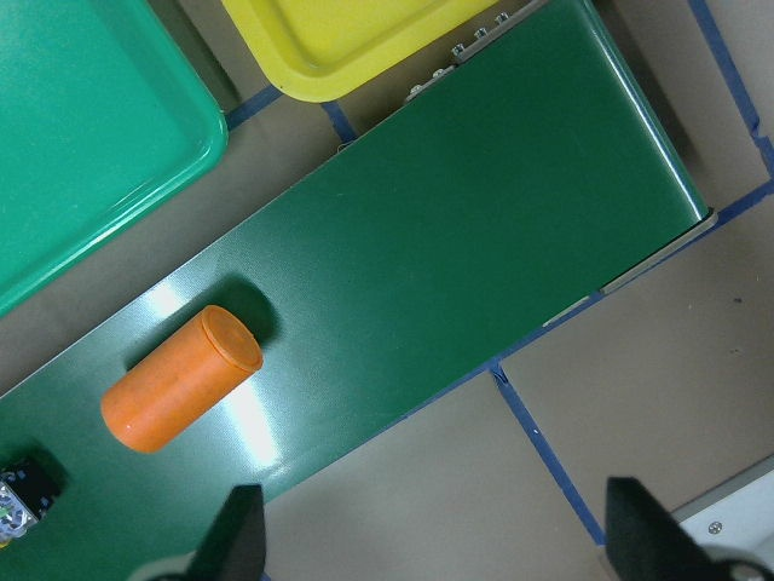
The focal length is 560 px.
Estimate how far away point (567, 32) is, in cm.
29.8
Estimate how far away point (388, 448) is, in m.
0.420
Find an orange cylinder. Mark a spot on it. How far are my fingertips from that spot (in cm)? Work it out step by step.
Where the fingertips would meet: pixel (431, 497), depth ≈ 16.0 cm
Orange cylinder: pixel (211, 354), depth ≈ 30.5 cm
Ahead = object depth − fingertip depth = 30.5 − 16.0 = 14.5 cm
Right of the fingertips ≈ -11.0 cm
Down from the fingertips ≈ -2.4 cm
Distance = √(ahead² + right² + down²) = √(14.5² + (-11.0)² + (-2.4)²) = 18.4 cm
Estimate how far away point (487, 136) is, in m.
0.309
